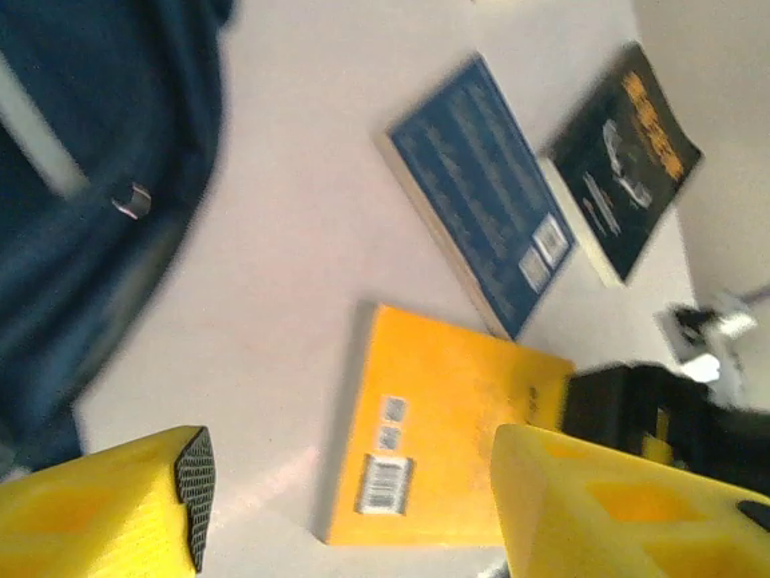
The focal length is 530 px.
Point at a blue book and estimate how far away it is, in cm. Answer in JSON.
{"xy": [463, 159], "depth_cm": 37.7}
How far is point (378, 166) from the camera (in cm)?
34.9
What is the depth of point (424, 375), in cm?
33.8
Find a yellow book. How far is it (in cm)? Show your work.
Location: (441, 383)
Opposite edges: (428, 543), (476, 332)
Size in the image = √((476 − 428)² + (543 − 332)²) = 216 px
Actual size ≈ 14.1 cm
Distance from the camera = focal length × actual size ÷ size in the image = 530 × 14.1 ÷ 216 = 34.6 cm
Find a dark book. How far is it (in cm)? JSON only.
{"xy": [623, 159], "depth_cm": 49.1}
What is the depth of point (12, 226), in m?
0.170
